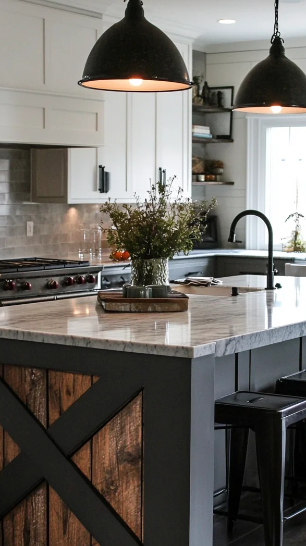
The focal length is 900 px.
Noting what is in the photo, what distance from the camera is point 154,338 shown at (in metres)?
2.96

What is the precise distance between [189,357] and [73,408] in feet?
1.60

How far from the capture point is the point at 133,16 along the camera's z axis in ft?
11.2

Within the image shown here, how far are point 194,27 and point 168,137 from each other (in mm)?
937

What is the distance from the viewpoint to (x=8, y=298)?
18.3 ft

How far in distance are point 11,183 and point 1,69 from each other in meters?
0.96

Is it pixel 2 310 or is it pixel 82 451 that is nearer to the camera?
pixel 82 451

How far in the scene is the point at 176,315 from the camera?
11.8 ft

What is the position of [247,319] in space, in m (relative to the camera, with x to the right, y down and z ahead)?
(0.37, 0.18, 3.51)

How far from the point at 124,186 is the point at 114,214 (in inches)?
133

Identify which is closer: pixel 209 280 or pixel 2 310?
pixel 2 310

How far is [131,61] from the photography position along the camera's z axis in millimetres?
3308

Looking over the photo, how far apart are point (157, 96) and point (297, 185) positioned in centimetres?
160

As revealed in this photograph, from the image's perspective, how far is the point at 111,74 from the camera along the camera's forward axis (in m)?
3.32

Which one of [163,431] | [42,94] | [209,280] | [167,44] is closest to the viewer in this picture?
[163,431]

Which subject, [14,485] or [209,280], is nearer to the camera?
[14,485]

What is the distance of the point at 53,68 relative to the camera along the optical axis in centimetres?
625

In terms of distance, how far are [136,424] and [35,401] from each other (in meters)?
0.43

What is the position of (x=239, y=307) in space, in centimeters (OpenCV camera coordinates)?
(38, 15, 394)

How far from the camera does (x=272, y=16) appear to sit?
23.1 ft

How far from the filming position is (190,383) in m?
2.79

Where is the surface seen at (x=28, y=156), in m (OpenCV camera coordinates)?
(-0.92, -0.86, 6.68)

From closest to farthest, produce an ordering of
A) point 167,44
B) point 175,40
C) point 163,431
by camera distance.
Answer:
1. point 163,431
2. point 167,44
3. point 175,40
